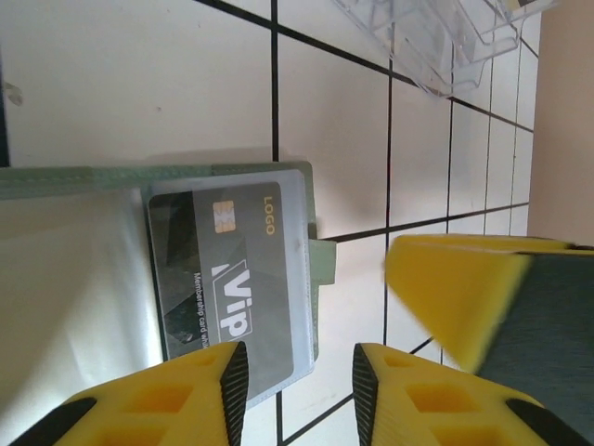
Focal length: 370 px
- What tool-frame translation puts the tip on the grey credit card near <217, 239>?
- The grey credit card near <217, 239> is 3.0 cm to the left, 0.8 cm up and 4.9 cm forward.
